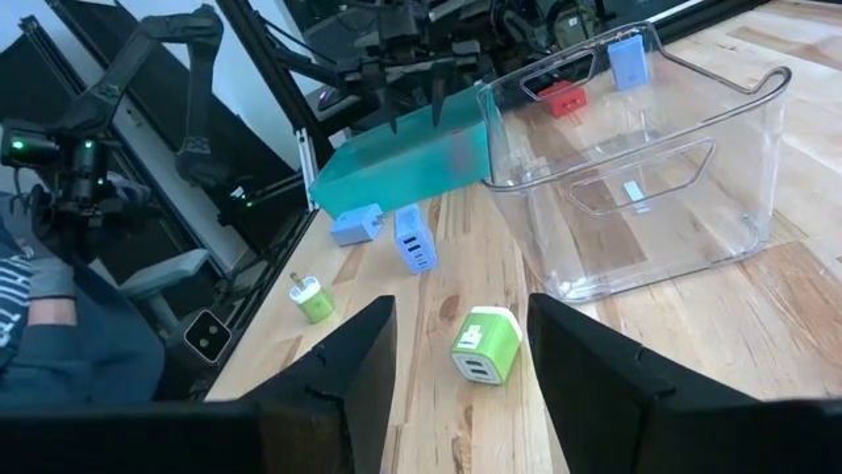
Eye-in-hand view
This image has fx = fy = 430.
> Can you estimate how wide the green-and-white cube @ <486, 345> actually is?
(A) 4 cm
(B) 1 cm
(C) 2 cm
(A)
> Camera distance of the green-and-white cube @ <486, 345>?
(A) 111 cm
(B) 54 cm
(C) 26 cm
(C)
